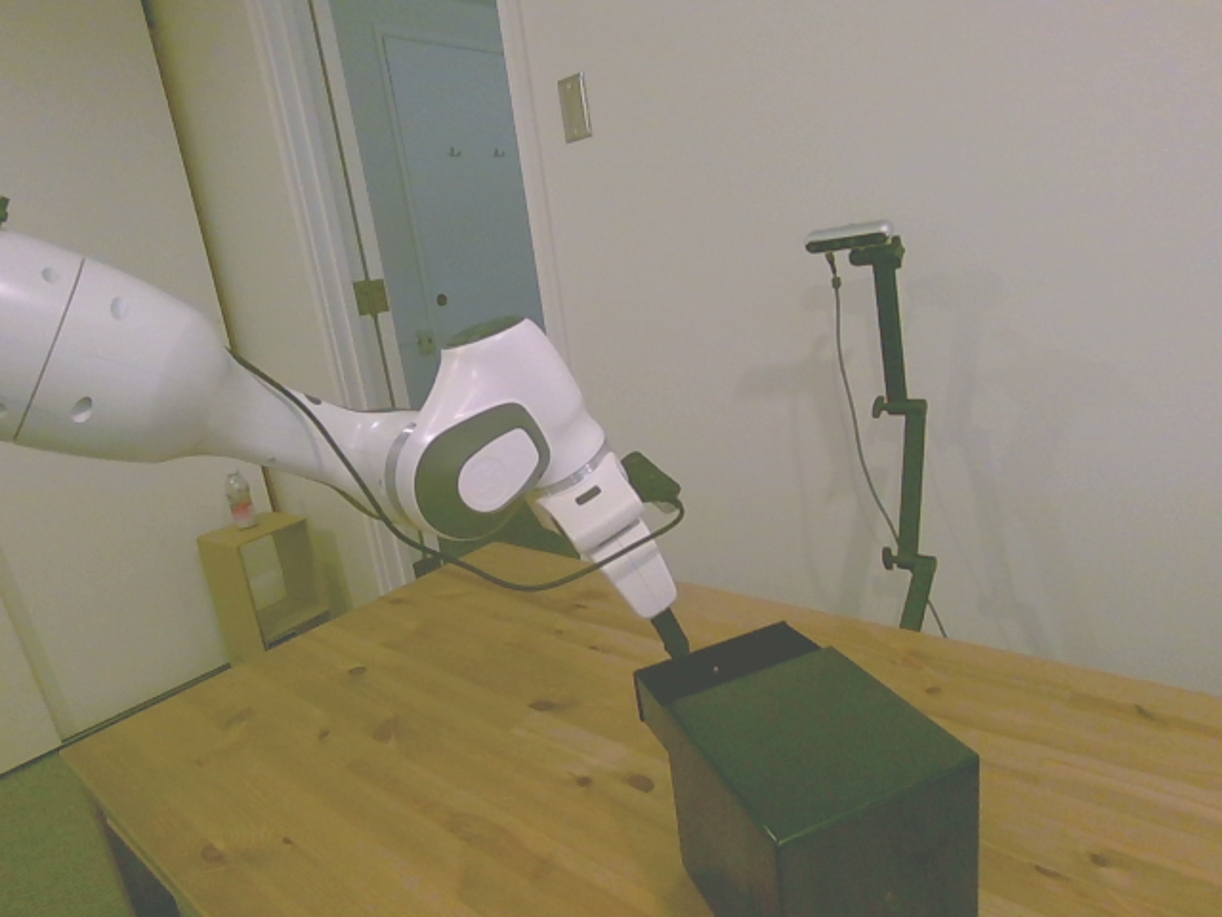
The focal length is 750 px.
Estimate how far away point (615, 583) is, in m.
0.583
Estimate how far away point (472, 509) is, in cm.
53.1
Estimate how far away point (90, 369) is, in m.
0.381
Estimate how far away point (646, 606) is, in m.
0.594
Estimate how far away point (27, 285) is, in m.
0.366
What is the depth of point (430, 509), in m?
0.524
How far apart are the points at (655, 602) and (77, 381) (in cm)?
40.5
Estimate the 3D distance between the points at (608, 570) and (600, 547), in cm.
1.9
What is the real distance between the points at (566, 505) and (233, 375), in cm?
25.5
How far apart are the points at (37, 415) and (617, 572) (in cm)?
37.5
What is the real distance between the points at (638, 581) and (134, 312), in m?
0.376
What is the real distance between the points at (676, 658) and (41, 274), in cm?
54.2
